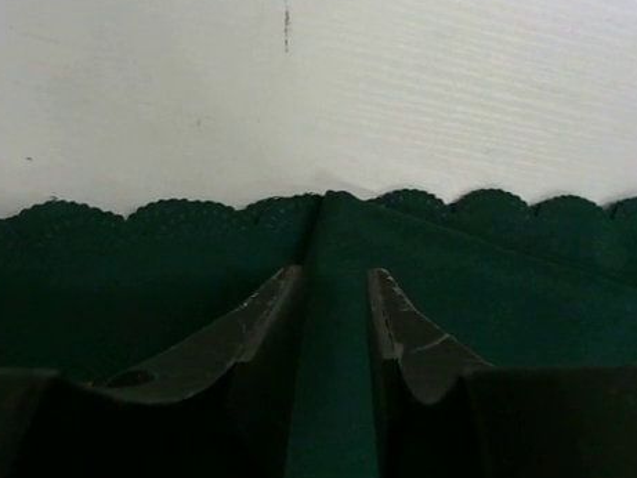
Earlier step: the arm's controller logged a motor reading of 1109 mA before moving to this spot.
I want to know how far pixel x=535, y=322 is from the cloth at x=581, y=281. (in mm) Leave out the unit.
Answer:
22
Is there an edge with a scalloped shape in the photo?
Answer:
Yes, there is.
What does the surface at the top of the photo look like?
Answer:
It is a pale, whitish surface with a few small dark marks.
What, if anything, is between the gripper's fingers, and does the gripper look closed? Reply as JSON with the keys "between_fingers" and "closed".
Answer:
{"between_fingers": "dark green fabric", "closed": false}
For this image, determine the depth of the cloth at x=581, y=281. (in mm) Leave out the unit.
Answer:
181
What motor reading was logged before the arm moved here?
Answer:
The logged motor reading was 1109 mA.
